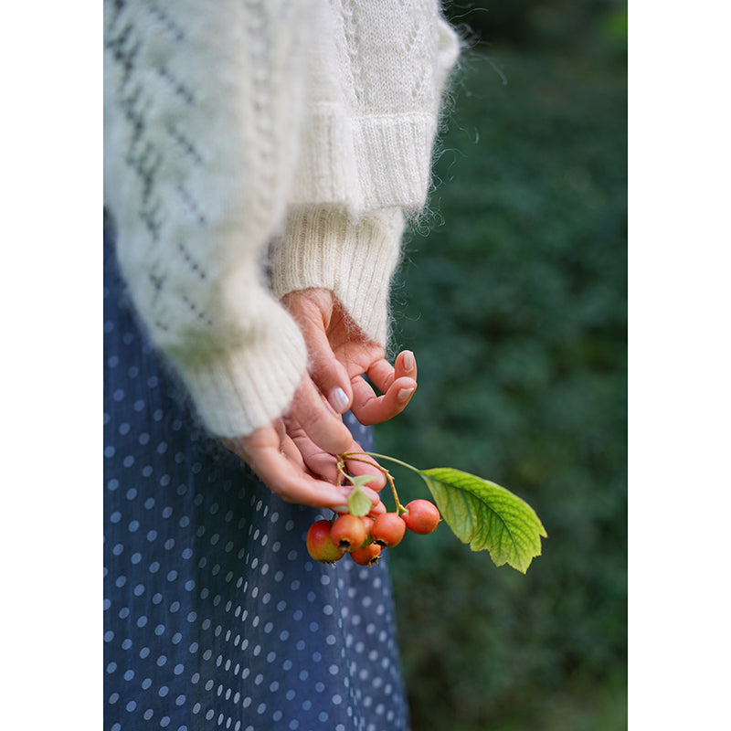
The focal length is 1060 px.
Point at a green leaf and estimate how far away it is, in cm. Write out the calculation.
Pixel: (486, 516)
Edges: (419, 470), (539, 555)
Apparent span = sqrt((539 - 419)**2 + (555 - 470)**2) = 147 px
Physical span ~ 11.5 cm
Distance = focal length * physical span / apparent span = 1060 * 11.5 / 147 = 82.9 cm
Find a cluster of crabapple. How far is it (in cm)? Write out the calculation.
Pixel: (368, 533)
Edges: (307, 548), (439, 514)
Apparent span = sqrt((439 - 307)**2 + (548 - 514)**2) = 136 px
Physical span ~ 10.0 cm
Distance = focal length * physical span / apparent span = 1060 * 10.0 / 136 = 77.9 cm
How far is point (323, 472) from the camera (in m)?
0.811
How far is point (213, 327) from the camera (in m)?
0.705
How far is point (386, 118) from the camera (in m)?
0.864
